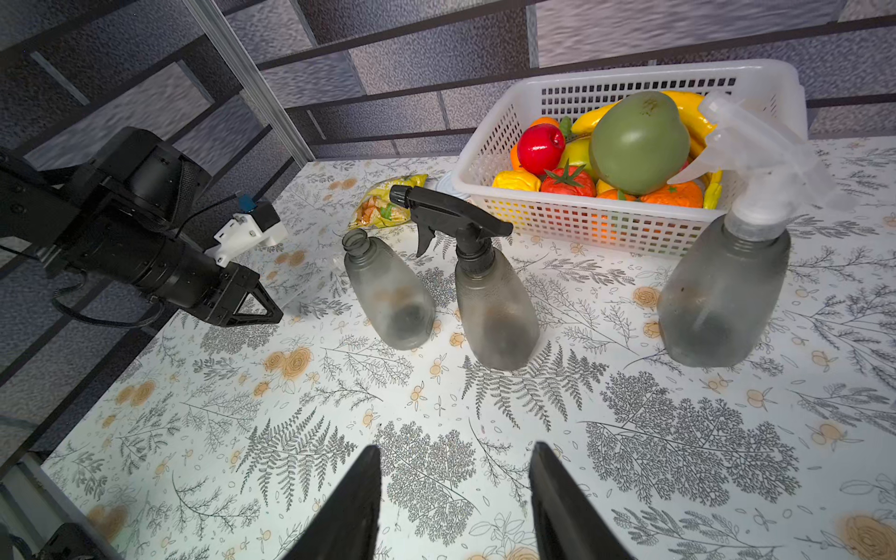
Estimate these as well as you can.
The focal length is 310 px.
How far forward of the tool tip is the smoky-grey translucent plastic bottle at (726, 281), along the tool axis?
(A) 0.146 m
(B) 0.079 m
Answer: A
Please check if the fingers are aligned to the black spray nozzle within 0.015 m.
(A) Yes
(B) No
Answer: B
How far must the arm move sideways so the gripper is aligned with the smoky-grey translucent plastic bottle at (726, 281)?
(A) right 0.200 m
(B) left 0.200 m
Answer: A
